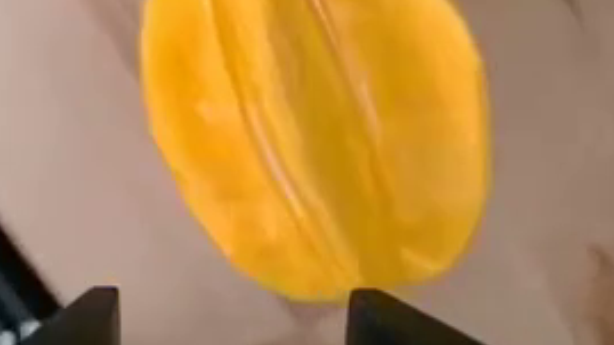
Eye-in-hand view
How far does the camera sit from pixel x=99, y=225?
0.229 m
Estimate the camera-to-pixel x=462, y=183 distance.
0.154 m
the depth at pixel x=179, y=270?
0.235 m
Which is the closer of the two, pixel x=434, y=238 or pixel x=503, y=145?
pixel x=434, y=238
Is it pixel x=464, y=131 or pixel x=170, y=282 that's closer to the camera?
pixel x=464, y=131
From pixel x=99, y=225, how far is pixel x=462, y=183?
0.123 m
